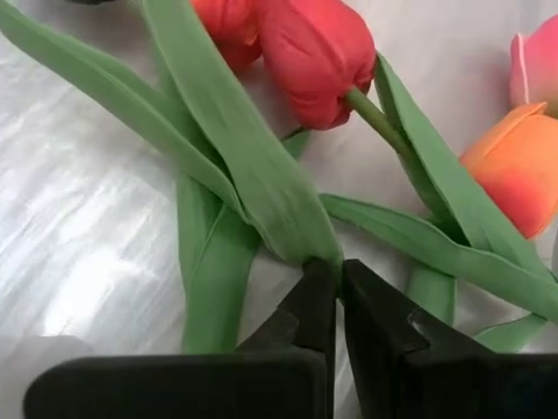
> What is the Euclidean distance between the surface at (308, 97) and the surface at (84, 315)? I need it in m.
About 0.082 m.
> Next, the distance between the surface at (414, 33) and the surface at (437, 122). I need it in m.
About 0.040 m.
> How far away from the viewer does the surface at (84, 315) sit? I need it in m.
About 0.101 m.
